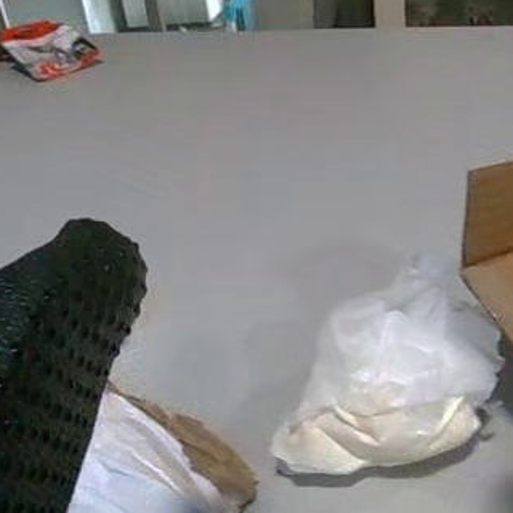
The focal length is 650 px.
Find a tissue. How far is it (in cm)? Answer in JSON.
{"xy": [388, 372], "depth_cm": 16.9}
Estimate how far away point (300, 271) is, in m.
0.260
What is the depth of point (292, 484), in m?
0.173
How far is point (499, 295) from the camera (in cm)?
17.9
